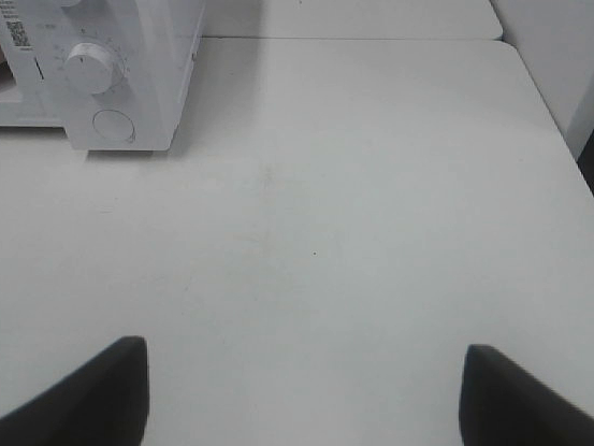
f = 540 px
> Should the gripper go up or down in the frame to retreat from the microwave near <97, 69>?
down
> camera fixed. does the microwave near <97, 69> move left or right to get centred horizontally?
right
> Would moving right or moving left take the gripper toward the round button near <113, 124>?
left
